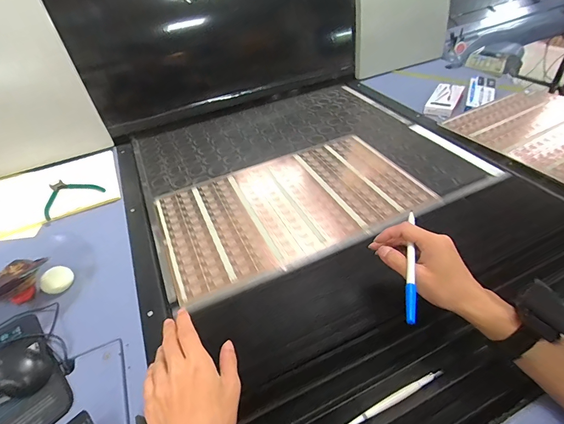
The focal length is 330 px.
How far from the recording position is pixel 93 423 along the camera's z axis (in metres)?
0.378

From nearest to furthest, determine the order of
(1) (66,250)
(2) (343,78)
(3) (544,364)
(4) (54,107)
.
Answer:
1. (3) (544,364)
2. (1) (66,250)
3. (4) (54,107)
4. (2) (343,78)

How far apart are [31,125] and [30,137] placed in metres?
0.029

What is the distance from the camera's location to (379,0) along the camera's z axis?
1.161 metres

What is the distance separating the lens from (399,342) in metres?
0.432

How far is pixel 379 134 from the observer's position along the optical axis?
838mm

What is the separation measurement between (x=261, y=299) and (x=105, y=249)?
332mm

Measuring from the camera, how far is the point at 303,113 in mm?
951

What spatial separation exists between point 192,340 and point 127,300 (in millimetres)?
213

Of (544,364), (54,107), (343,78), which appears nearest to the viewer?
(544,364)

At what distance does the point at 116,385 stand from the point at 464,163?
0.756 meters

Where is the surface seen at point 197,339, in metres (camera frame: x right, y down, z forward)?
(-0.095, 0.143, 0.373)

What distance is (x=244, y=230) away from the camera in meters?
0.623

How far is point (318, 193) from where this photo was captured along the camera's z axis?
686mm

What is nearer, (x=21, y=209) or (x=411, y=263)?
(x=411, y=263)

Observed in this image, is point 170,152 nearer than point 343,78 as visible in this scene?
Yes

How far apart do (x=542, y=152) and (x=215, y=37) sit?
197.5 centimetres

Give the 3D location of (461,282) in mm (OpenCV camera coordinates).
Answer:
(214, 83, 393)

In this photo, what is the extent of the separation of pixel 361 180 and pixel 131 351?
1.693 feet

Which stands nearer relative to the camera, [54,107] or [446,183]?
[446,183]

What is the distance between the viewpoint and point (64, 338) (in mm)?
481

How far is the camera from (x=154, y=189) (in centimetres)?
74.1

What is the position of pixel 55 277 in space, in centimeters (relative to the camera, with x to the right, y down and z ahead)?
(-40.0, 11.5, 58.2)
